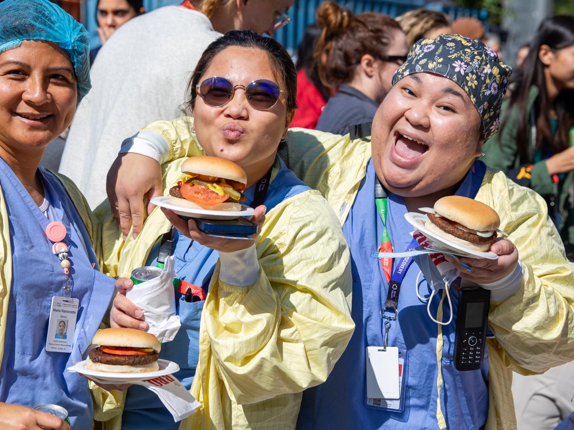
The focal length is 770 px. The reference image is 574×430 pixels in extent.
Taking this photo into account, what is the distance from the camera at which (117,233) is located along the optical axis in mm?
2638

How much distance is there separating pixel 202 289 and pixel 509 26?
1396cm

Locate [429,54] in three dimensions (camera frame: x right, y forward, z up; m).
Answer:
(0.47, 2.56, 0.53)

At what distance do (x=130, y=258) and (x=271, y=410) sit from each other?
2.15 ft

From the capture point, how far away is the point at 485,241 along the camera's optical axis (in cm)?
225

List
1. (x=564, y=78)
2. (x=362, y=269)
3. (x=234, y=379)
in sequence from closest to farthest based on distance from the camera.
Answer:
(x=234, y=379) < (x=362, y=269) < (x=564, y=78)

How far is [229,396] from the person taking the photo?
230cm

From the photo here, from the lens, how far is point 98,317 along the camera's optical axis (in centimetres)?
233

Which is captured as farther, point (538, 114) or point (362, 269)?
point (538, 114)

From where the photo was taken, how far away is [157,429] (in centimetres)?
242

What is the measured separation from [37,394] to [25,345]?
0.15 m

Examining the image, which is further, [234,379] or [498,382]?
[498,382]

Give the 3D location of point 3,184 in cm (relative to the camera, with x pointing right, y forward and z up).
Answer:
(-84, 224, 9)

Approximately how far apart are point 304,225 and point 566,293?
0.90 meters

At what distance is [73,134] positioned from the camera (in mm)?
3294

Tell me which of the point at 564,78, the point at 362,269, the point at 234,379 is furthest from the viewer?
the point at 564,78

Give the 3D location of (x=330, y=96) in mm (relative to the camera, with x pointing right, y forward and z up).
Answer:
(301, 5352, 820)

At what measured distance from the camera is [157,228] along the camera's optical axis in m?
2.46

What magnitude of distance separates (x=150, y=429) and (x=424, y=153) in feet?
4.06

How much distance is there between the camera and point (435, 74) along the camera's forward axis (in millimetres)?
2516

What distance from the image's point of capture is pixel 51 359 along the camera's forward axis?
222 cm

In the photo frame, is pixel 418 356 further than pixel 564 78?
No

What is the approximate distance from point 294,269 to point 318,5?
894cm
